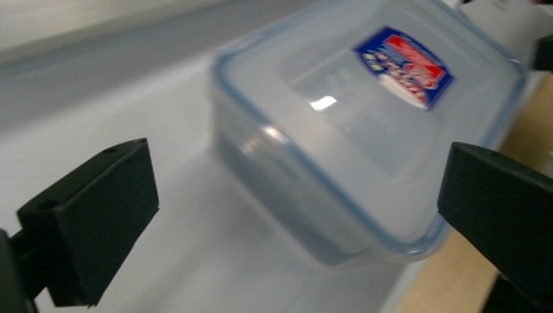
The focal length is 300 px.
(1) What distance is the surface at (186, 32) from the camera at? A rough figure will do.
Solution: 23 centimeters
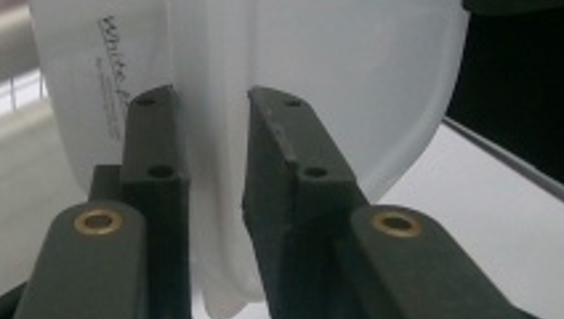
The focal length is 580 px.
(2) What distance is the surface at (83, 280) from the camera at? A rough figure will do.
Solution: 6 centimeters
